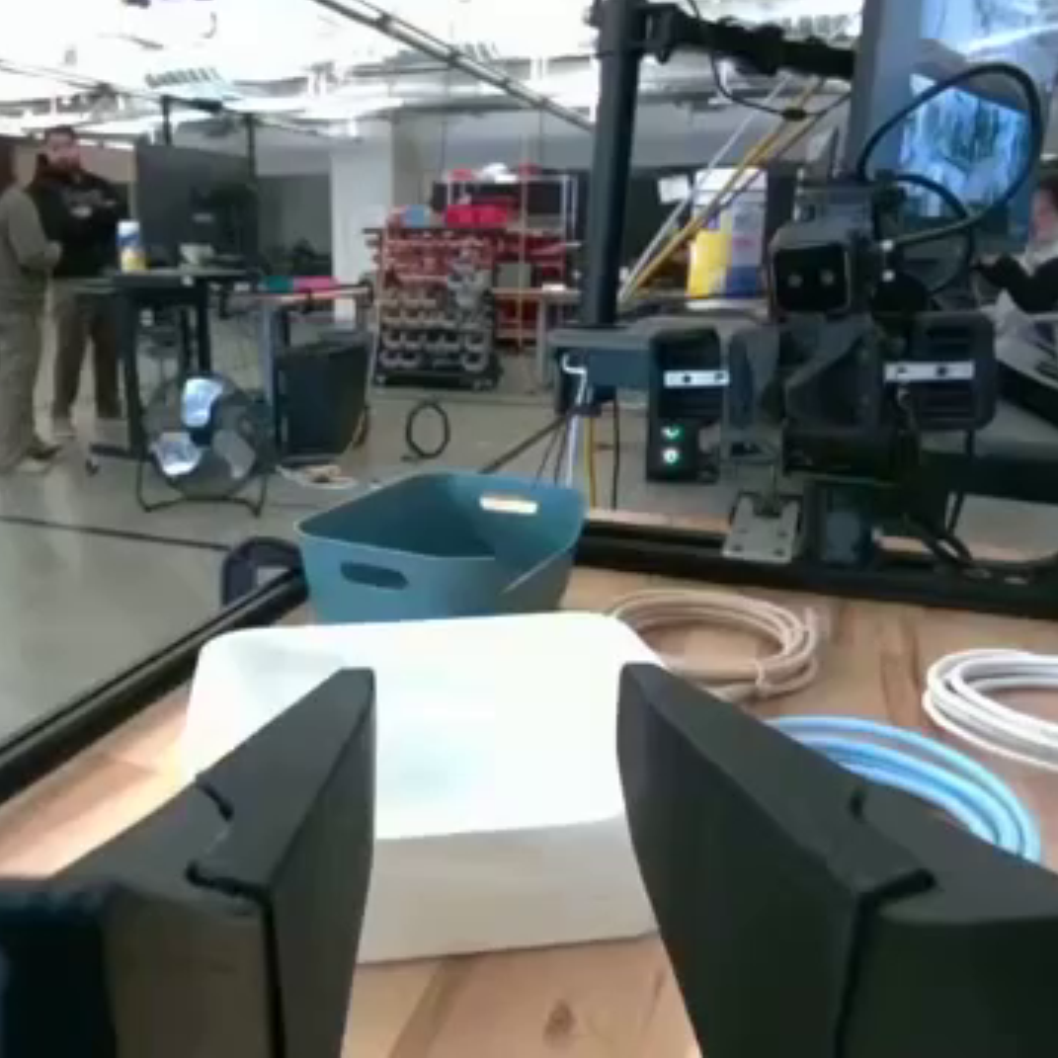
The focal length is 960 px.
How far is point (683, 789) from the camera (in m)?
0.085
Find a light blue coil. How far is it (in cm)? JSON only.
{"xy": [929, 766], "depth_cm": 43.0}
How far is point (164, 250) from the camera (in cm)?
471.7
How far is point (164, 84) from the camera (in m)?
5.605
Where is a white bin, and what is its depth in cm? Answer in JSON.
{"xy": [502, 840], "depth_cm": 33.5}
